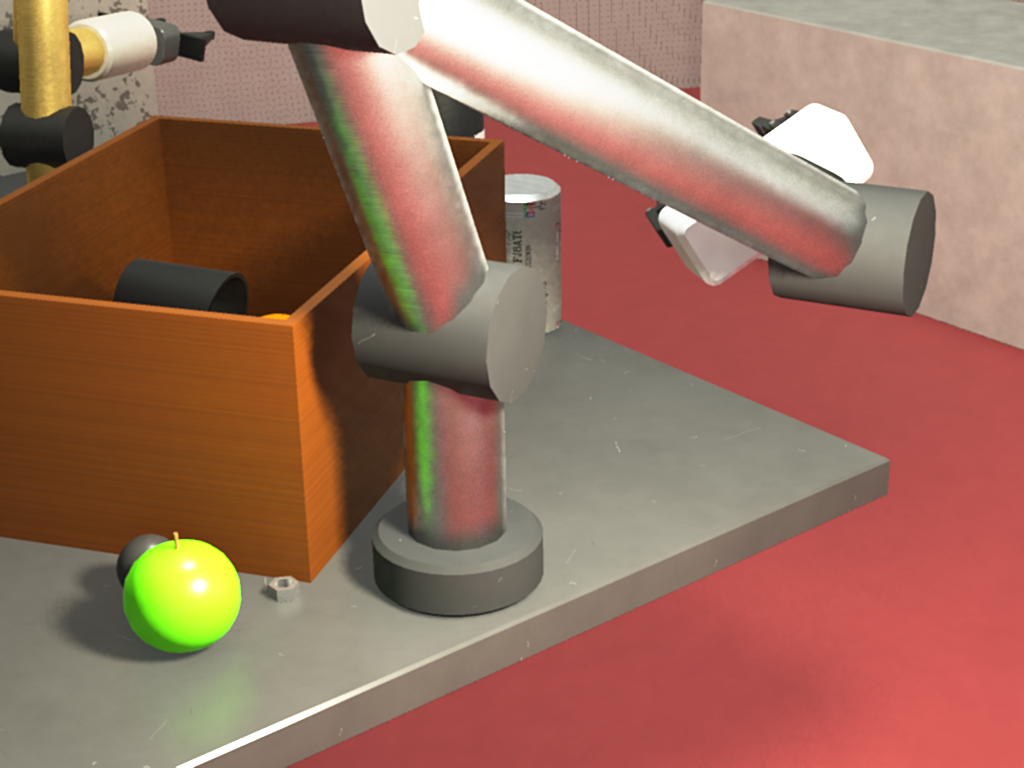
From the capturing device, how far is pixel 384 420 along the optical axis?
119.7 centimetres

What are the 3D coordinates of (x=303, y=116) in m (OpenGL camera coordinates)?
(-0.528, 0.678, -4.550)

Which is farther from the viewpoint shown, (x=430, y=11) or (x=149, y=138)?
(x=149, y=138)

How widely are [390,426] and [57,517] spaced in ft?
0.738

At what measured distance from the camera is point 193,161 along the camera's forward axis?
4.808 feet

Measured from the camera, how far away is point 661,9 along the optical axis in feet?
15.435

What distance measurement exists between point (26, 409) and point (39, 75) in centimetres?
44.5

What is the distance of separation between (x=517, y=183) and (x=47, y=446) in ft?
1.565

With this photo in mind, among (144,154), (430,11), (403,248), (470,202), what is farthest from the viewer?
(144,154)

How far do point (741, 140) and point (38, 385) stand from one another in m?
0.453

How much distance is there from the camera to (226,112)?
176.84 inches

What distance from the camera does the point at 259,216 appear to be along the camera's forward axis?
146.7 centimetres

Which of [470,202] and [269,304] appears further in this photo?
[269,304]

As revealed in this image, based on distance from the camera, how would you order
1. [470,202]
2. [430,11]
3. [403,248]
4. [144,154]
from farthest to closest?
[144,154] > [470,202] > [403,248] > [430,11]

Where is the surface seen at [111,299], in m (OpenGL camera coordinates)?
(-0.316, 0.067, -1.417)

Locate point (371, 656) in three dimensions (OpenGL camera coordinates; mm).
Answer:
(-80, -156, -1026)

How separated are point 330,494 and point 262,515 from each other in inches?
1.86

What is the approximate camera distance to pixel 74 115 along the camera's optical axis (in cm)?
147.9

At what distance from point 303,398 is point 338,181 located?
408 mm

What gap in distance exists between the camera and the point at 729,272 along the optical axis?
1.275m

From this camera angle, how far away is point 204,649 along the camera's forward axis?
1.036m

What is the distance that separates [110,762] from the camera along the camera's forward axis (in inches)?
36.86
